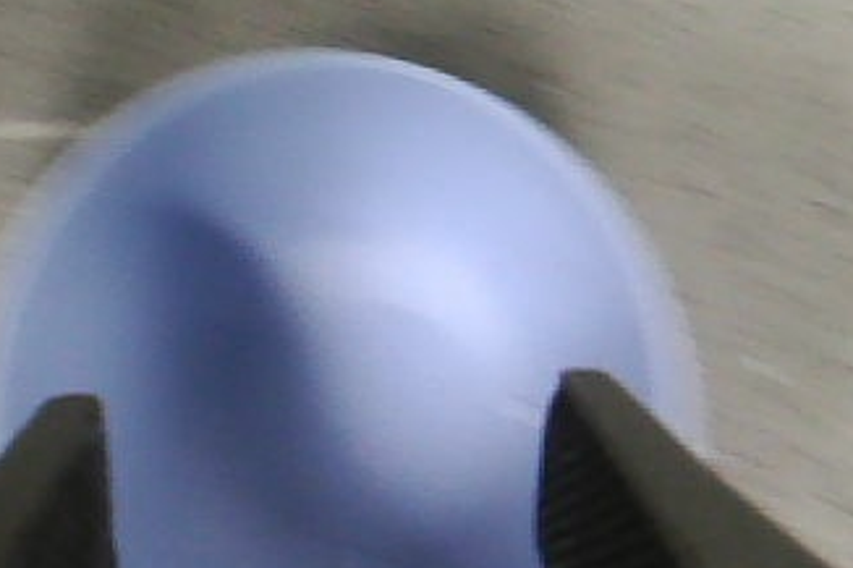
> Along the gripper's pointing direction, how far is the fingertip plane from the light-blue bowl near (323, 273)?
192 millimetres or so.
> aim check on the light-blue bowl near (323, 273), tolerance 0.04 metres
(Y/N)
N
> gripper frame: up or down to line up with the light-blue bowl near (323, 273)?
It's down.
